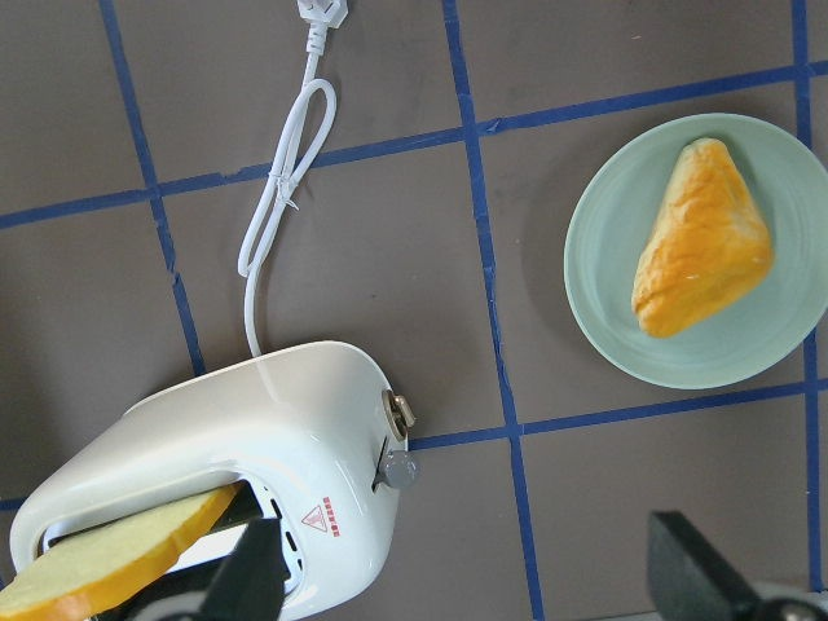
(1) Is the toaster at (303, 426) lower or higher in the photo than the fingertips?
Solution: Higher.
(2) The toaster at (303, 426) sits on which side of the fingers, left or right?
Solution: Left.
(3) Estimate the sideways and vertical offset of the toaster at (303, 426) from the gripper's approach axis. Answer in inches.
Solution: Left 3.0 inches, down 1.1 inches.
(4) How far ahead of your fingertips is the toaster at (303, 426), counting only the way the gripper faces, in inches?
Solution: About 6.9 inches.
